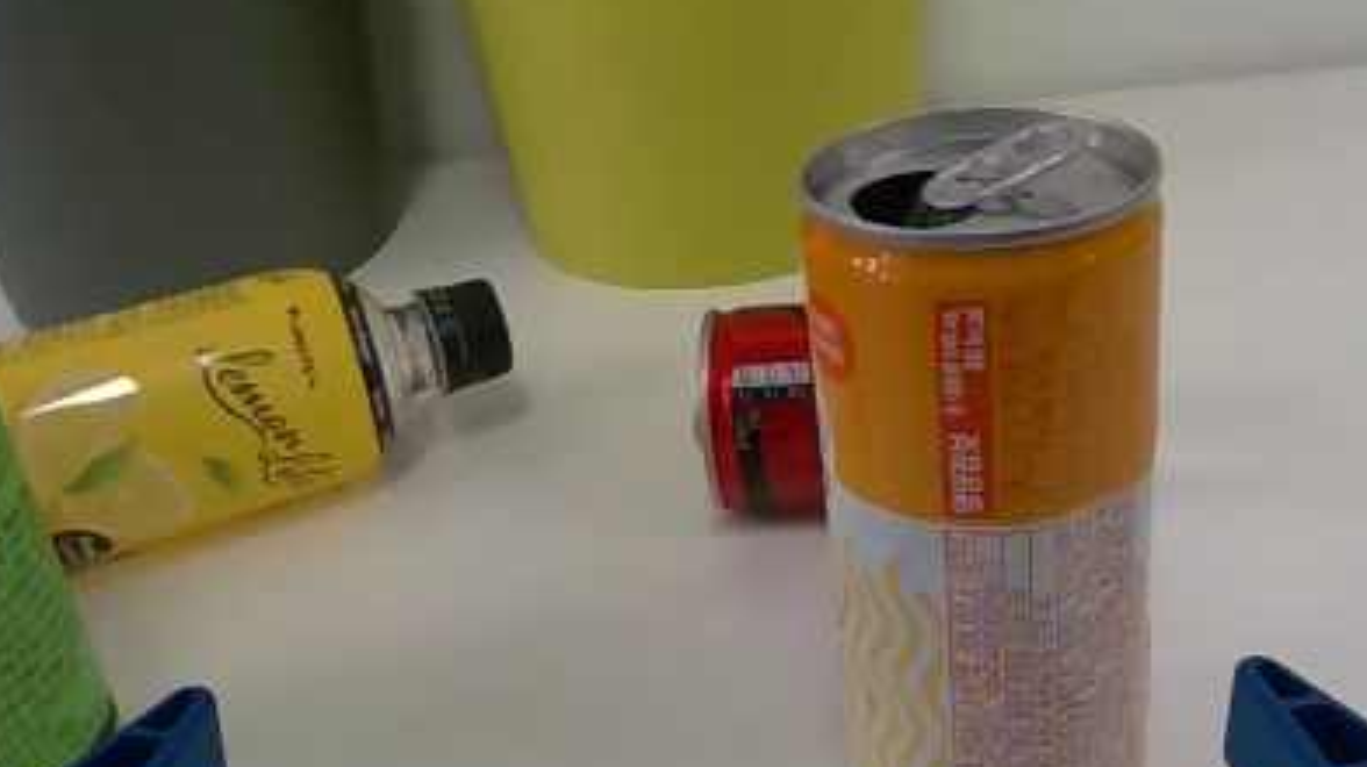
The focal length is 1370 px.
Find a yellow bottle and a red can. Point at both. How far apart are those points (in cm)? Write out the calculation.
Yellow bottle: pixel (193, 409), depth ≈ 35.6 cm
Red can: pixel (758, 434), depth ≈ 33.2 cm
Gap across the image ≈ 14.7 cm
Depth gap = 35.6 - 33.2 = 2.4 cm
Distance = sqrt(gap across the image^2 + depth gap^2) = sqrt(14.7^2 + 2.4^2) = 14.9 cm
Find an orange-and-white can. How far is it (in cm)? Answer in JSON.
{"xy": [985, 339], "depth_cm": 18.3}
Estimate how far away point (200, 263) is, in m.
0.50
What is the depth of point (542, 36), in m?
0.46
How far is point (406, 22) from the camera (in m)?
0.62
